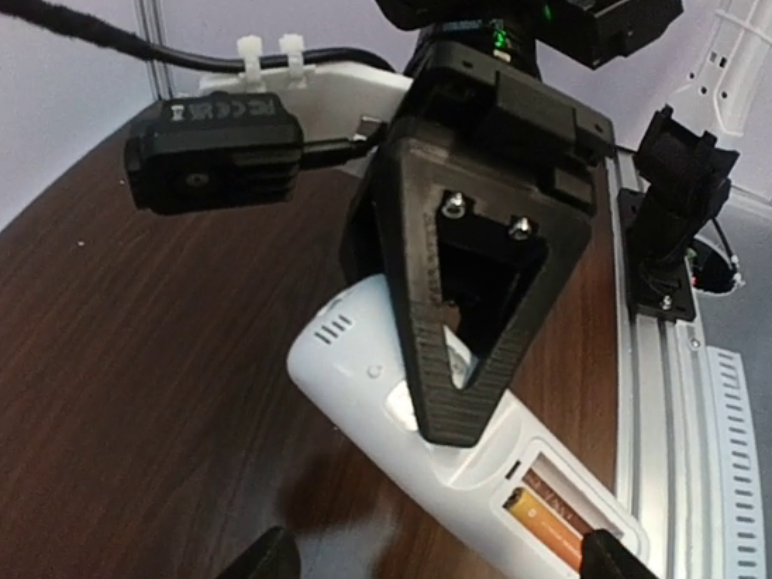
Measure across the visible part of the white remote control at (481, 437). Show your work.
Real size ~ 4.1 cm
Edge pixels: (420, 503), (517, 399)
Size in the image = sqrt((517 - 420)**2 + (503 - 399)**2) = 142 px
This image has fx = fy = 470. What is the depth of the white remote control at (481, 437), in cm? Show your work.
Depth = focal length * real size / size in the image = 470 * 4.1 / 142 = 13.6 cm
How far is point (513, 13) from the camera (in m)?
0.177
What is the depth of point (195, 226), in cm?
43.6
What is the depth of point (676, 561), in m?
0.258
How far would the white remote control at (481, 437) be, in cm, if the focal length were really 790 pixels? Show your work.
Depth = focal length * real size / size in the image = 790 * 4.1 / 142 = 22.8 cm
